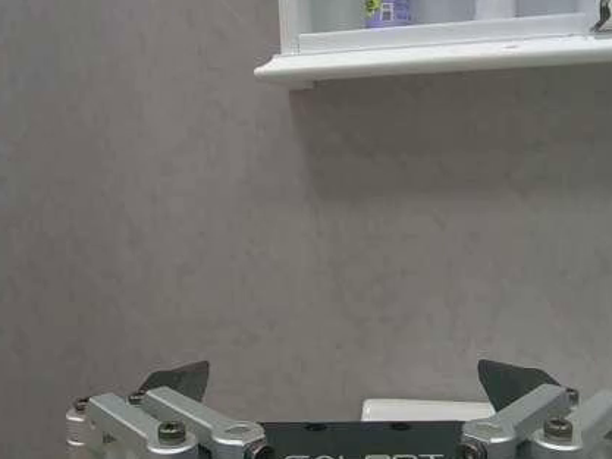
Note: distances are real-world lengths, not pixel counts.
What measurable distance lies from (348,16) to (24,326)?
0.581 meters

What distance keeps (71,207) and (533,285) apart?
22.31 inches

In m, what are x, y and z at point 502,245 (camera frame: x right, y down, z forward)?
(0.217, 0.018, 0.635)

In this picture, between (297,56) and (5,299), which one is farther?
(5,299)

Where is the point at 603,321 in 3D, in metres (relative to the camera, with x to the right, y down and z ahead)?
(0.327, 0.102, 0.627)

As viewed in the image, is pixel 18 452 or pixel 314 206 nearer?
pixel 314 206

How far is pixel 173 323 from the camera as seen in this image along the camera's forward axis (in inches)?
28.99

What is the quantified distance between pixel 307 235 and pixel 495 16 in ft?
0.997

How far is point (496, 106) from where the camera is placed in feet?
2.009

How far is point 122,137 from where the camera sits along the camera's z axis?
0.709 metres

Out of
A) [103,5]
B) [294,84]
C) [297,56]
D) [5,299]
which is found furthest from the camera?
[5,299]

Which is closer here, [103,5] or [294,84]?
[294,84]

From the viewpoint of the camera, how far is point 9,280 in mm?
777

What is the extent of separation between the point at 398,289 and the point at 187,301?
10.36 inches

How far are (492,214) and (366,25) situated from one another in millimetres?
242

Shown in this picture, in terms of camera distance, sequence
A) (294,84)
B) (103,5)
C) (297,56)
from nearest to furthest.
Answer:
(297,56) → (294,84) → (103,5)

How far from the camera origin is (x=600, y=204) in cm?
60.8

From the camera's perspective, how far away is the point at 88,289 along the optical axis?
29.68 inches

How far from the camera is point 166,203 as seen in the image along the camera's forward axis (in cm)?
71.0

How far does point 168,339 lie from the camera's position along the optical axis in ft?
2.437

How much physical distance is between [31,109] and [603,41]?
64.1 cm

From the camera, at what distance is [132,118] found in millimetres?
702

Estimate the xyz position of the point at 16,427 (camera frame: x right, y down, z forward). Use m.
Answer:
(-0.410, 0.281, 0.818)
